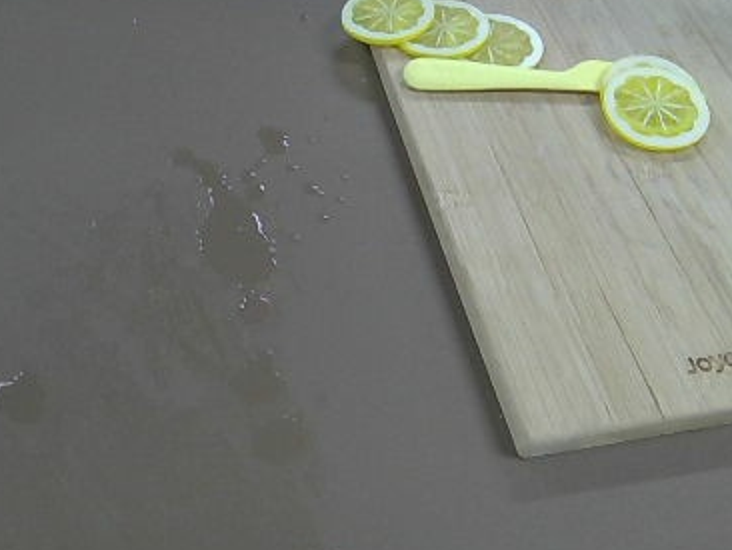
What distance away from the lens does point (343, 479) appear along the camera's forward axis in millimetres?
410

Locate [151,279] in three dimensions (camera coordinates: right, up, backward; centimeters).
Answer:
(-11.1, -0.2, -47.0)

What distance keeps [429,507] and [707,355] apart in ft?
0.493

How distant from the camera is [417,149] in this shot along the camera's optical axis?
51.9 centimetres

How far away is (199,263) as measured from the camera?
1.571ft

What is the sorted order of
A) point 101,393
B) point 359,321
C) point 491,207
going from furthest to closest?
1. point 491,207
2. point 359,321
3. point 101,393

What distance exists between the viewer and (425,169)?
51.0 cm

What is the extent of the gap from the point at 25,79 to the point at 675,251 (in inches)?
15.38

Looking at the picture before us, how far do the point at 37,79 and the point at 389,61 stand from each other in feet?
0.714

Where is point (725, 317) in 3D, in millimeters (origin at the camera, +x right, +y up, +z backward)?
(171, -20, -458)

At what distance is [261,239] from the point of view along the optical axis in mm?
491

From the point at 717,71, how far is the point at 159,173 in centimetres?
33.8

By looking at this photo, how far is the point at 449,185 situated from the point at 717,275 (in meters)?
0.141

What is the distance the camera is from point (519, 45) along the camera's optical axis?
1.869 feet

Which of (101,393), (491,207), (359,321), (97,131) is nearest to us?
(101,393)

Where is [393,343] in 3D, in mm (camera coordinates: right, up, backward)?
(13, -33, -456)

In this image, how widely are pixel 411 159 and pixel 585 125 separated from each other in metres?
0.101

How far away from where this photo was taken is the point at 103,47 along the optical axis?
1.909 ft

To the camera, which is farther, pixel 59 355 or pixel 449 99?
pixel 449 99

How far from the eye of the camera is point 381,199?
0.515 meters

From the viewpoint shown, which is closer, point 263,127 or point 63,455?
point 63,455

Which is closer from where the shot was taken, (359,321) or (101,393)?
(101,393)

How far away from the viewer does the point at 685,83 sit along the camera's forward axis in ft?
1.785
